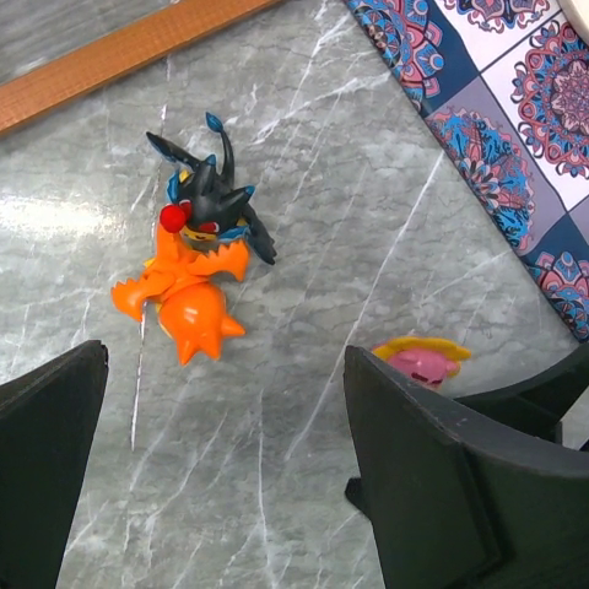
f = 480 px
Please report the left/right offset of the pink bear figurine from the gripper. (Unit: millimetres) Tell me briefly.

Best guess: 108 mm right.

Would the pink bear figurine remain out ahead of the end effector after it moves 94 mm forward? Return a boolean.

False

